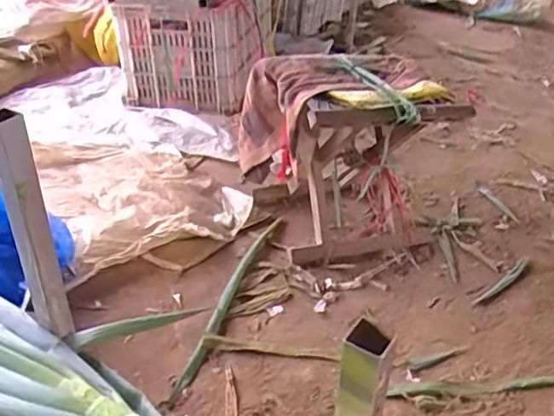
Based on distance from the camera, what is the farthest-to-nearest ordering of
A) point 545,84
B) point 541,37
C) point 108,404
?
point 541,37 > point 545,84 > point 108,404

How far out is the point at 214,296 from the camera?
1.019 m

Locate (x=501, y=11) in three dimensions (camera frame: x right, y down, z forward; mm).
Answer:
(986, -862, 2564)

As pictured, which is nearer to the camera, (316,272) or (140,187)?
(316,272)

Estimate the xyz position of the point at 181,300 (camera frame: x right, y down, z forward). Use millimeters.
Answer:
(-170, 164, 1035)

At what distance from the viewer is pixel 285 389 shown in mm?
870

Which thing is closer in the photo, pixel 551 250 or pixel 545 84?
pixel 551 250

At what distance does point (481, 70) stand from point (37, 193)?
1.924m

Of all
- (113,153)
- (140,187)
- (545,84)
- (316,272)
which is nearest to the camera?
(316,272)

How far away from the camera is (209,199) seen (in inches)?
48.91

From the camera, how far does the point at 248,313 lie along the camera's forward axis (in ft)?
3.294

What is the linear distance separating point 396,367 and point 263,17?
1311mm

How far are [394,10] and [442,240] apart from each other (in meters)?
1.831

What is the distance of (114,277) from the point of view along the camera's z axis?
1057mm

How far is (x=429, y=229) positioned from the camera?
125.3 cm

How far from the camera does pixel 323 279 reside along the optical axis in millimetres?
1116

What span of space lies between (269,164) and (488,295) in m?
0.504

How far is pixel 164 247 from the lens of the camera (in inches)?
44.73

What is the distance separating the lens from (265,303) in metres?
1.024

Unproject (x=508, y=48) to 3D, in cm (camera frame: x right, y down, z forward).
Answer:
(94.1, -65.0, 237.6)

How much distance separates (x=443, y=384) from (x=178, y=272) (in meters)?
0.504

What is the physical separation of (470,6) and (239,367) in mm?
2264

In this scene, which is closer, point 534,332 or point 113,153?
point 534,332
